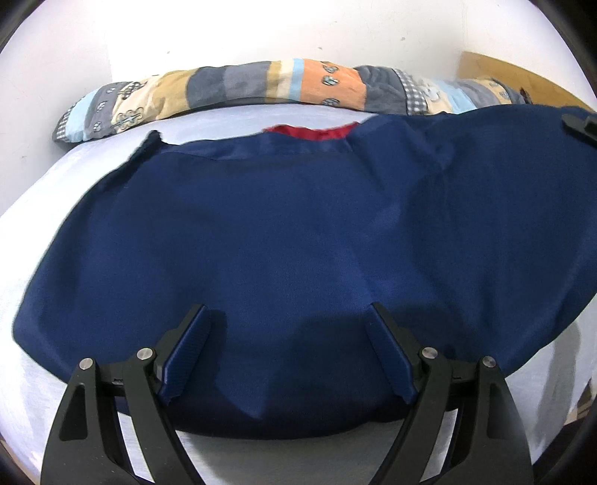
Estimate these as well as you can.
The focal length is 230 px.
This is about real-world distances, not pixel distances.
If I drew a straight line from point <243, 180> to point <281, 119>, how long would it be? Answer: The distance is about 0.321 m.
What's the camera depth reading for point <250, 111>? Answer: About 0.490 m from the camera.
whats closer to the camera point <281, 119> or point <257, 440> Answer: Point <257, 440>.
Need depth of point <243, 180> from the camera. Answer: It's about 0.192 m away.
